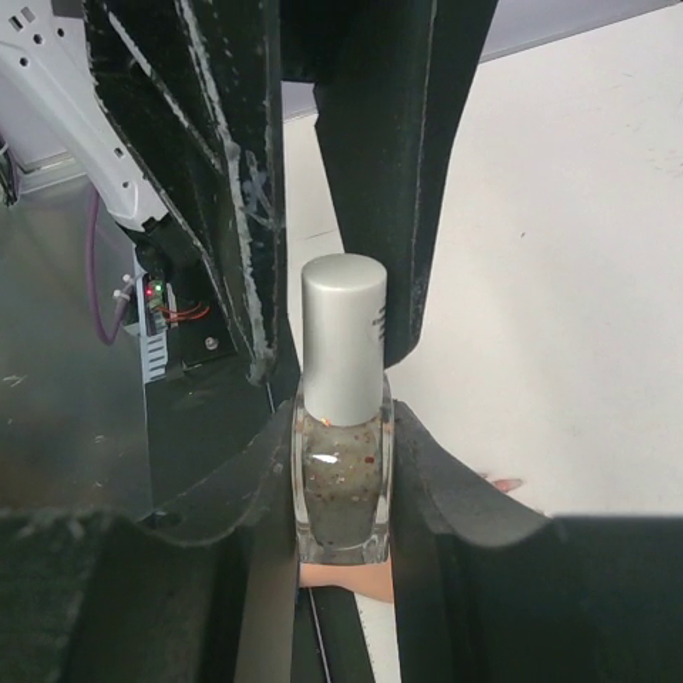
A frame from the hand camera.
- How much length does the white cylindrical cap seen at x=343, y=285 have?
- 32 mm
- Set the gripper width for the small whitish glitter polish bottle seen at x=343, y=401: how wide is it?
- 20 mm
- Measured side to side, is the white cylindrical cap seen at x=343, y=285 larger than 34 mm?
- No
